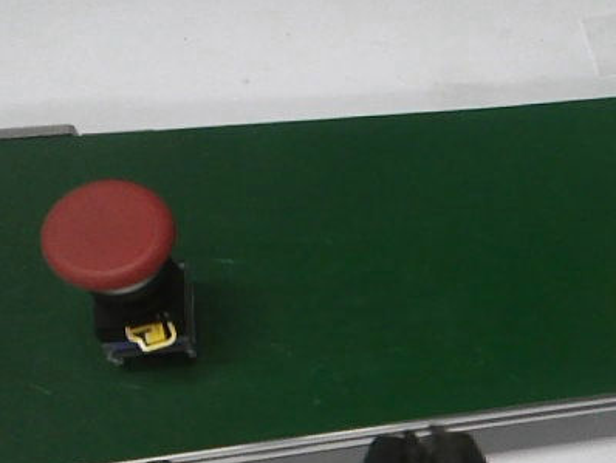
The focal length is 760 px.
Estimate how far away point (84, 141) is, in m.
0.327
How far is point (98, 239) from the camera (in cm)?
23.5
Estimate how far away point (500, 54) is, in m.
0.466
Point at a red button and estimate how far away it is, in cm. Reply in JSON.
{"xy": [107, 233], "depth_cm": 23.7}
